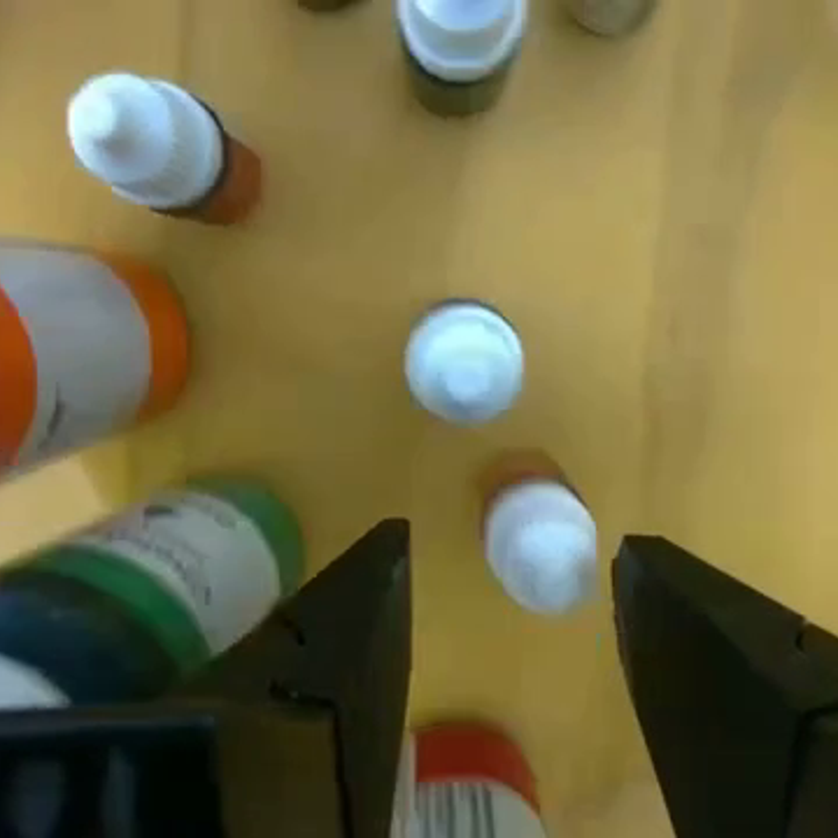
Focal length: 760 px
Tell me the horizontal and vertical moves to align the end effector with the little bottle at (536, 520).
Move the gripper 0.2 cm to the right and 0.4 cm up.

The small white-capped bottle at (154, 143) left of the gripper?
Yes

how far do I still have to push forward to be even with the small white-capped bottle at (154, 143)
Something like 1.0 cm.

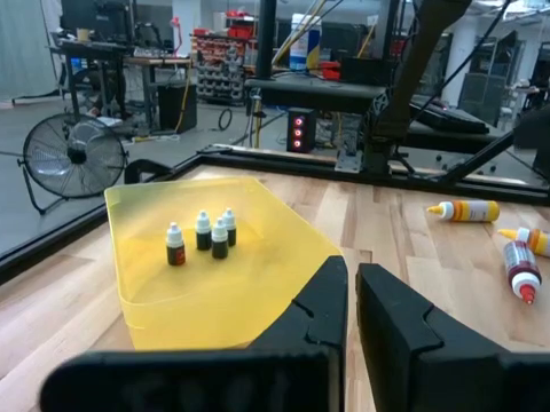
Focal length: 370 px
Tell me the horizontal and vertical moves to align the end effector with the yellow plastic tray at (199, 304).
Move the gripper 11.1 cm to the left and 12.3 cm down.

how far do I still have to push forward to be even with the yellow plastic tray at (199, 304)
Something like 16.3 cm.

